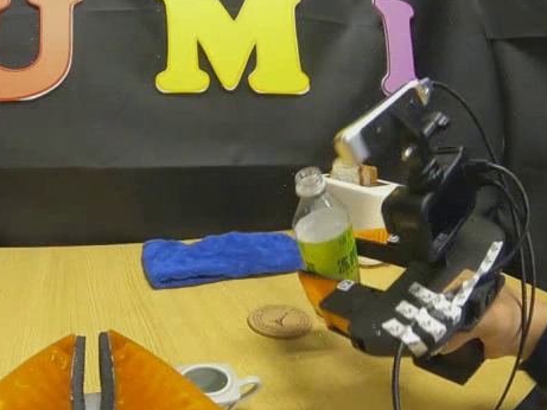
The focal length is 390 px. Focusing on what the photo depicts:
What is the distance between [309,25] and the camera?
794 mm

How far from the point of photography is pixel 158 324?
45.6cm

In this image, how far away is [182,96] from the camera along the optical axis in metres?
0.71

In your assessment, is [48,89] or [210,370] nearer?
[210,370]

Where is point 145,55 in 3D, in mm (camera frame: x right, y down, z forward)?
(-231, -341, 671)

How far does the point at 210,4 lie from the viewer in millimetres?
702

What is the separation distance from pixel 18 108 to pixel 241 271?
54.3 centimetres

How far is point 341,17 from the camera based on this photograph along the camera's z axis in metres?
0.83

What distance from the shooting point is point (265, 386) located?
36.1cm

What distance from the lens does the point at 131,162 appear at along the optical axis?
687 millimetres

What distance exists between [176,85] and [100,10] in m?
0.24

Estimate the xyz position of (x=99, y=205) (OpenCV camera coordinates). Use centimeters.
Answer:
(-33.5, 0.3, 67.6)

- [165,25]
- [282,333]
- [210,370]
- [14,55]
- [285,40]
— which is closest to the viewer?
[210,370]

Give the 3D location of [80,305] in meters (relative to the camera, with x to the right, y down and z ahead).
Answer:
(-0.254, 0.165, 0.460)

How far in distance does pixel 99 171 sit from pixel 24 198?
16.3cm

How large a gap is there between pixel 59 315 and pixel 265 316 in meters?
0.28

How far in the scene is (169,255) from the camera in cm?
61.5

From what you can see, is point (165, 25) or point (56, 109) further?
point (165, 25)

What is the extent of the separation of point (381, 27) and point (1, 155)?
0.97 metres

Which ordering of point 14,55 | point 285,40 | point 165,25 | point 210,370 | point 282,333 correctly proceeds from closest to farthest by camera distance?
point 210,370 < point 282,333 < point 14,55 < point 165,25 < point 285,40

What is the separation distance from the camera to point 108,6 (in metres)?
0.63

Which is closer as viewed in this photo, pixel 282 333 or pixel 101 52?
pixel 282 333

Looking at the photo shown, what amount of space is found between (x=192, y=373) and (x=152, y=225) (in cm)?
50.1
